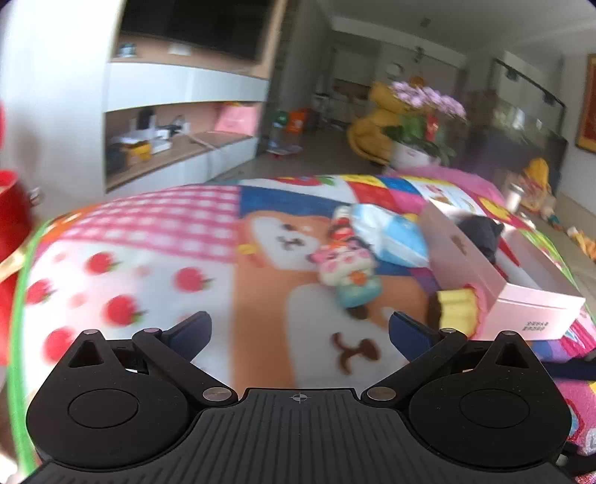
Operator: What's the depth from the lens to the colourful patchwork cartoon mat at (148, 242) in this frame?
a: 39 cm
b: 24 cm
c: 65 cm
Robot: b
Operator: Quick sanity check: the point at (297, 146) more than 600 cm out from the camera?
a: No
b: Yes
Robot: a
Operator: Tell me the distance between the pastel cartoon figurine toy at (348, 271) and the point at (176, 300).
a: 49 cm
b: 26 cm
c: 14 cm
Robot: c
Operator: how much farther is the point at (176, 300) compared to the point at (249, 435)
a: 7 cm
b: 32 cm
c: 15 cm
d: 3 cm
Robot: c
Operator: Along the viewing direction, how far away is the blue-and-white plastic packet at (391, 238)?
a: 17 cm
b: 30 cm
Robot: b
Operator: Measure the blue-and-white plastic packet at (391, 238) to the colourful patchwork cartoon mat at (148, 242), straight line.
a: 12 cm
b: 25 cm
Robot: b
